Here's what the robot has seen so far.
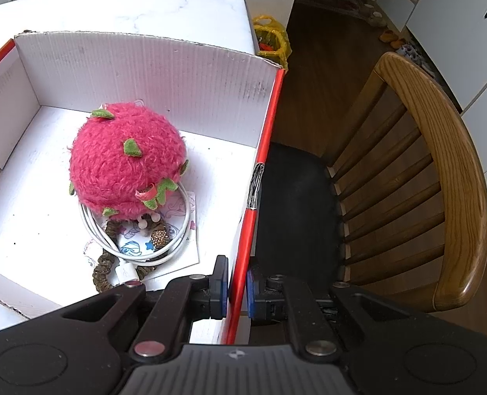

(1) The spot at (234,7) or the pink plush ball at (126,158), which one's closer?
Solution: pink plush ball at (126,158)
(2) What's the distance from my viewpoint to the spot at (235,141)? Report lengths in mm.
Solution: 286
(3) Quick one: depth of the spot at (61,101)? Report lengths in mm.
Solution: 271
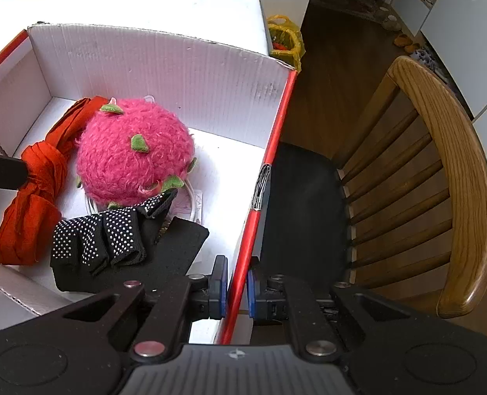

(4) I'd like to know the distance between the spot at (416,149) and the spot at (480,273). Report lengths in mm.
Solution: 261
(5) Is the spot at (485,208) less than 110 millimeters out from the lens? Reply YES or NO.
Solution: NO
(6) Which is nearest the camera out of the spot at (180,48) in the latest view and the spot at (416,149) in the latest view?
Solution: spot at (180,48) in the latest view
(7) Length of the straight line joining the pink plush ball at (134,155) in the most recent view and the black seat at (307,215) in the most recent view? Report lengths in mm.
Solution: 481
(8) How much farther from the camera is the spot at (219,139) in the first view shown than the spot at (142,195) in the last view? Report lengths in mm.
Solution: 98
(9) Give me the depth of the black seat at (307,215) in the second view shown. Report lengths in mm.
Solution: 611
